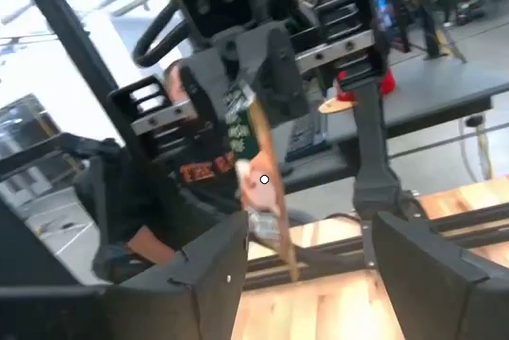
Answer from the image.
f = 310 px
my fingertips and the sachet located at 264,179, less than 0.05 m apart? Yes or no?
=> yes
